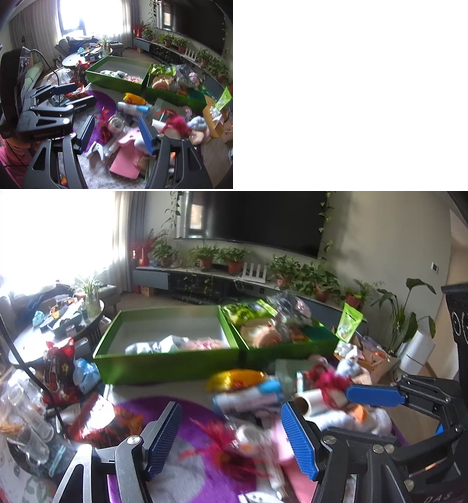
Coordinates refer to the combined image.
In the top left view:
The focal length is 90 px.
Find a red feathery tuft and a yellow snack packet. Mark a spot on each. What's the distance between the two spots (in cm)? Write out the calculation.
Red feathery tuft: pixel (178, 125), depth ≈ 18.0 cm
Yellow snack packet: pixel (134, 99), depth ≈ 27.5 cm
Difference in the image plane ≈ 12.2 cm
Depth difference = 27.5 − 18.0 = 9.5 cm
Straight-line distance = √(difference in the image plane² + depth difference²) = √(12.2² + 9.5²) = 15.5 cm
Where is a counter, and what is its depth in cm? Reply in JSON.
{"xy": [104, 92], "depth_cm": 38.6}
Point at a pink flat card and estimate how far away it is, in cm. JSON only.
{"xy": [126, 158], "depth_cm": 18.6}
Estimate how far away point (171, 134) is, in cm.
17.6
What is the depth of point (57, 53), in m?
1.84
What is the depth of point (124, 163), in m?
0.18
